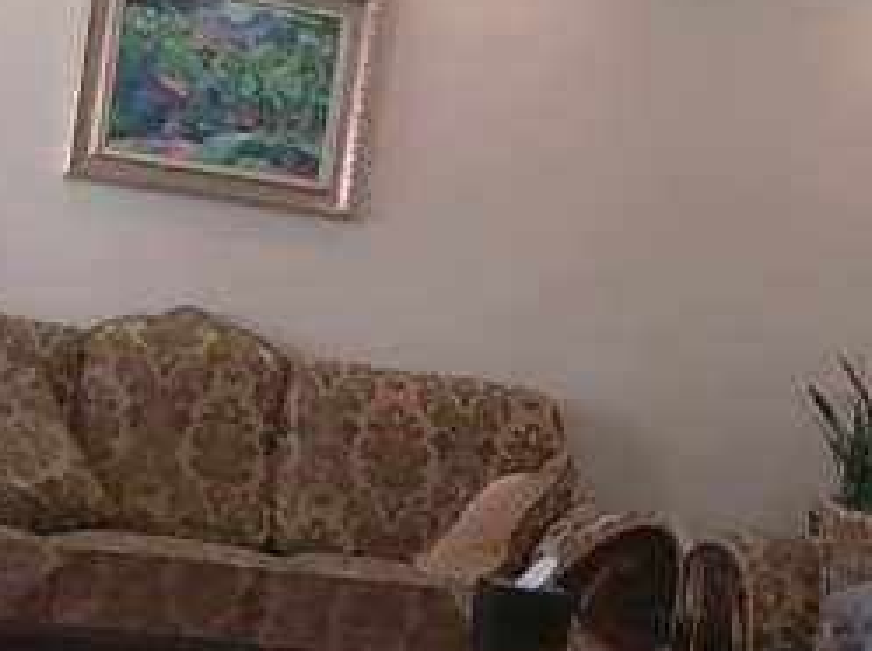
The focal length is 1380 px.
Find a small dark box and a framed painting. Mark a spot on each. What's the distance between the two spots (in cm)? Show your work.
Small dark box: at (520, 617), depth ≈ 201.7 cm
Framed painting: at (222, 78), depth ≈ 378.7 cm
Difference in the image plane ≈ 139.4 cm
Depth difference = 378.7 − 201.7 = 177.0 cm
Straight-line distance = √(difference in the image plane² + depth difference²) = √(139.4² + 177.0²) = 225.3 cm
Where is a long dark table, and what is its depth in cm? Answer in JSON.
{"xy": [96, 642], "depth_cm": 172.6}
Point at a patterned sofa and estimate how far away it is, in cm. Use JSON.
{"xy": [131, 446], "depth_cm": 346.8}
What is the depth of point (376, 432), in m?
3.566
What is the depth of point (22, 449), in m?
3.247
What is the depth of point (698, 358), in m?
4.027
